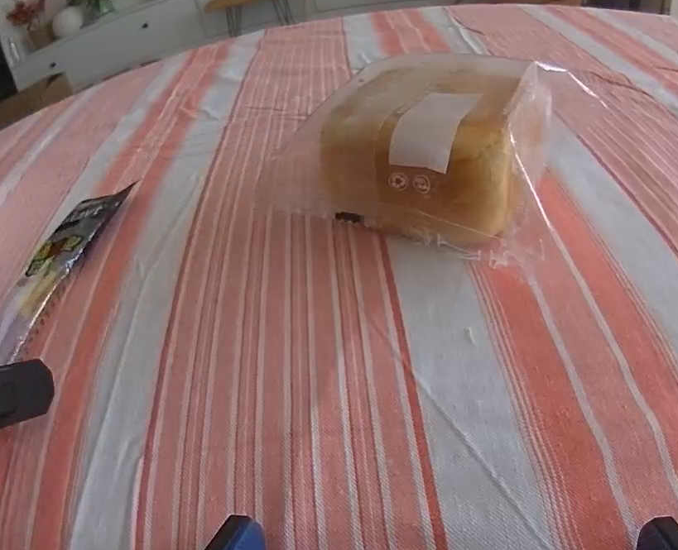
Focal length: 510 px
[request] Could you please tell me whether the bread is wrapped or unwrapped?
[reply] The bread is wrapped in a clear plastic bag.
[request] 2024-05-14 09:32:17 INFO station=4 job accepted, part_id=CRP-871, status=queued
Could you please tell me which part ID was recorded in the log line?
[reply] The part ID is CRP-871.
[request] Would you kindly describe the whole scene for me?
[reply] A table is covered with a cloth striped in coral, pink and white, and a packaged item of food rests towards the back of it. A shiny, dark-topped packet lies on the left, and pale furniture with drawers is visible in the background. Parts of what seems to be a gripper show at the lower edge.
[request] Please compute the straight-line distance between the bagged bread loaf located at (430, 156) and pixel (458, 296).
[reply] about 1.8 inches
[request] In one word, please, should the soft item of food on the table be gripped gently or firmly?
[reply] Gently
